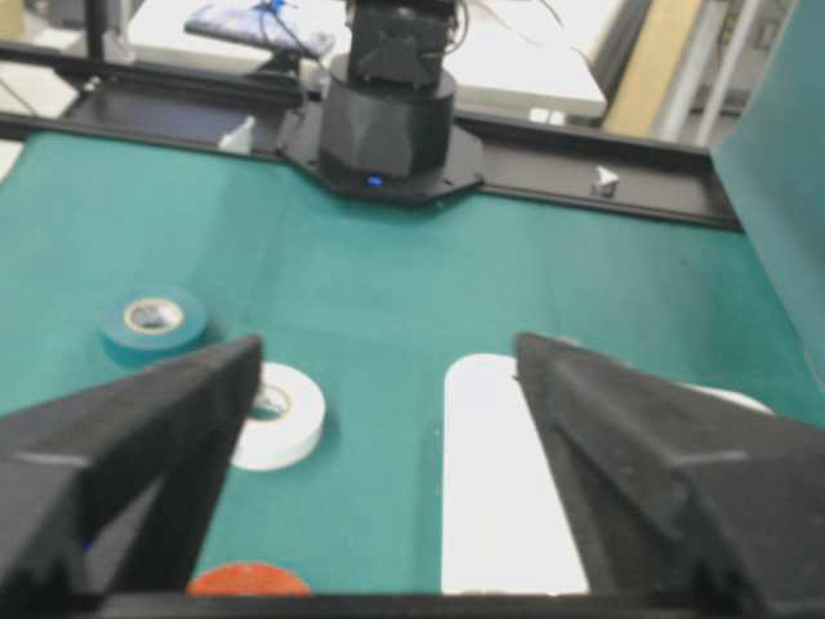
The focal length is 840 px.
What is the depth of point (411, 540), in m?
0.465
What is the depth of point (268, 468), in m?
0.488
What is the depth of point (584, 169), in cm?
89.9
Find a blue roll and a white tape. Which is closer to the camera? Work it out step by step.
Blue roll: pixel (150, 325), depth ≈ 56.3 cm
White tape: pixel (273, 444), depth ≈ 48.1 cm
Comparison: 48.1 < 56.3
Closer: white tape
